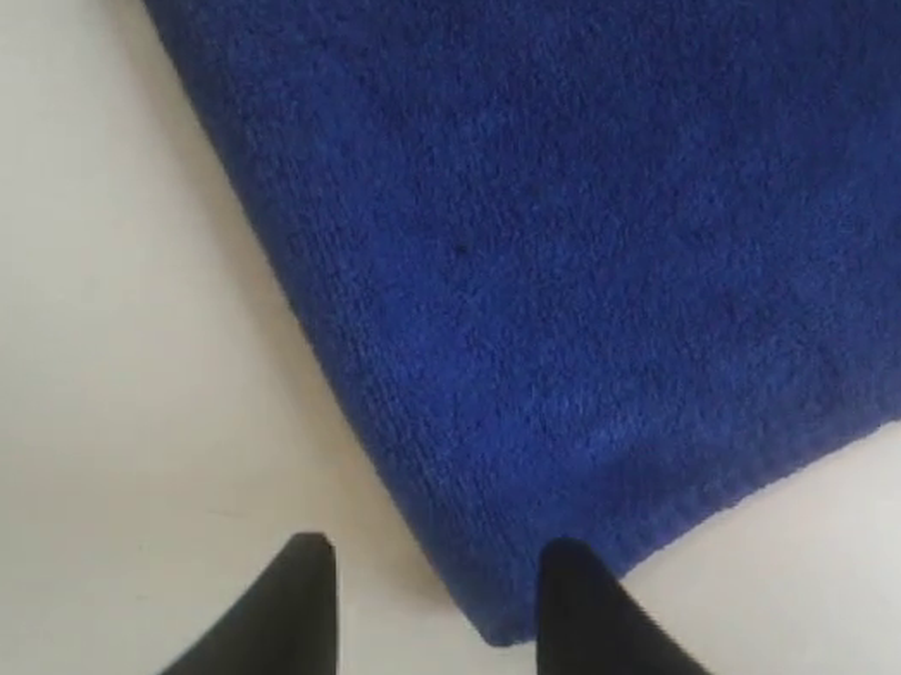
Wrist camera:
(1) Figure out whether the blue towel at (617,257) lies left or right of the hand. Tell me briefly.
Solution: The answer is right.
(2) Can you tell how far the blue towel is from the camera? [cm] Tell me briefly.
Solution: The depth is 15 centimeters.
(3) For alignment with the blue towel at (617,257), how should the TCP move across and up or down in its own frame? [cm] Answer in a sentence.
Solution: The gripper should go 3 centimeters to the right and 4 centimeters up.
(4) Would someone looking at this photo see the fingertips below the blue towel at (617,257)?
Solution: Yes.
